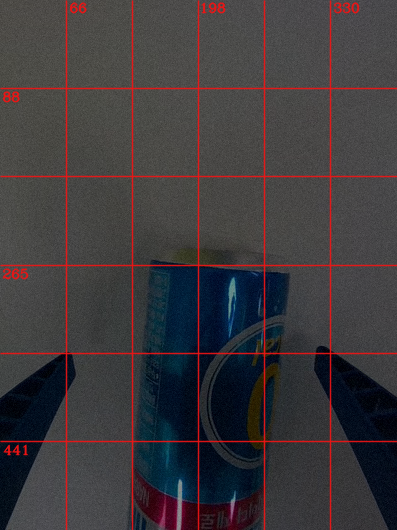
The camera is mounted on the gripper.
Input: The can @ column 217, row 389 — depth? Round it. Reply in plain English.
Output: The picture puts the can @ column 217, row 389 at a depth of 10 cm.
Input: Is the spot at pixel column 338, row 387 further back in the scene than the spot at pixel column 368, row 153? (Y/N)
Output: N.
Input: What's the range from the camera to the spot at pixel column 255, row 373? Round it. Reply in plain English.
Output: Along the camera's viewing axis, the spot at pixel column 255, row 373 is 11 cm out.
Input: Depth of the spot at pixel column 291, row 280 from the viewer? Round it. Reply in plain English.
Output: The range from the camera to the spot at pixel column 291, row 280 is 15 cm.
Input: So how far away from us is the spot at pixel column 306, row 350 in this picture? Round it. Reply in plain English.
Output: The depth at the spot at pixel column 306, row 350 is 15 cm.
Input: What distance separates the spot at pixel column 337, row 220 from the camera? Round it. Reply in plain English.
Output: The spot at pixel column 337, row 220 sits 15 cm from the camera.
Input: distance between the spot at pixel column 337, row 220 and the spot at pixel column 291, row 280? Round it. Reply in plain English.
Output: From the spot at pixel column 337, row 220 to the spot at pixel column 291, row 280 it is 3 cm.
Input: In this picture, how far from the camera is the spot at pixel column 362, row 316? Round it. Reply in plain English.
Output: The estimated depth of the spot at pixel column 362, row 316 from the camera is 15 cm.
